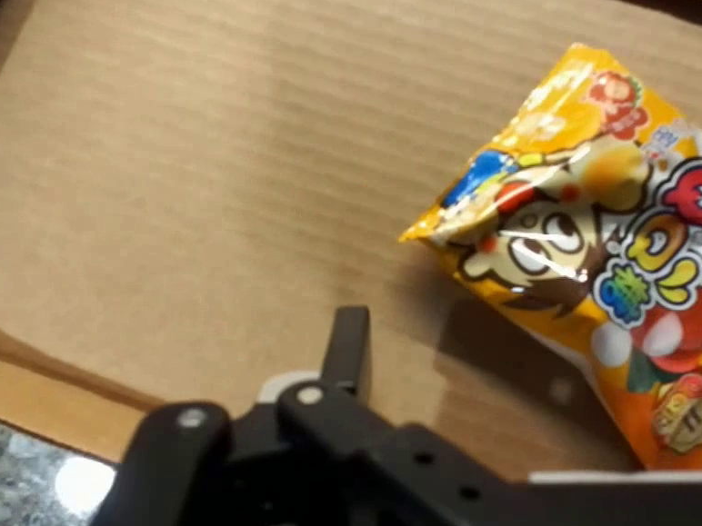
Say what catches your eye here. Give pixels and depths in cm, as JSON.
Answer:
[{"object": "crinkly orange-and-yellow packet", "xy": [634, 239], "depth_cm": 17.4}]

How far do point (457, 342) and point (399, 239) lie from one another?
3.7cm

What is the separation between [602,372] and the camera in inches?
6.82

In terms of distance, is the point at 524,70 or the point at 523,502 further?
the point at 524,70

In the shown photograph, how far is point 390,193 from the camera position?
211 mm

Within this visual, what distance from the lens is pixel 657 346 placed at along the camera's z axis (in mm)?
170

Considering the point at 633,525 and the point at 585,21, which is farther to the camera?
the point at 585,21

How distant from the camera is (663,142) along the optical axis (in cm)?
17.4

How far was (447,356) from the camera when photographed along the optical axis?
0.648 feet

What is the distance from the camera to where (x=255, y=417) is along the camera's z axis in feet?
0.395

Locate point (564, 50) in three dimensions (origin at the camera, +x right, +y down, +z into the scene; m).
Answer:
(0.070, -0.070, 0.212)

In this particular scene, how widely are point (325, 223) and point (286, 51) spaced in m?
0.062

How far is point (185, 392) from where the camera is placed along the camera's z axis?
20.7cm

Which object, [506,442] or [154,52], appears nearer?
[506,442]

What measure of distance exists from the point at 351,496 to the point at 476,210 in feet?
0.328

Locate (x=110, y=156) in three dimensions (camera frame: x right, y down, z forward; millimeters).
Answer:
(-77, -34, 228)

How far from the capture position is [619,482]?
0.093 m

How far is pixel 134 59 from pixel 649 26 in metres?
0.172
